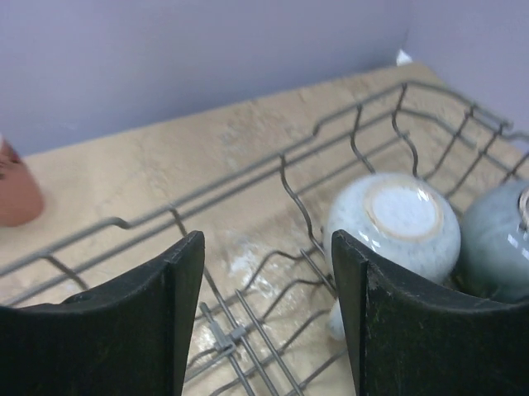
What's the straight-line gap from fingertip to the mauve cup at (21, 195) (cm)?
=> 28.9 cm
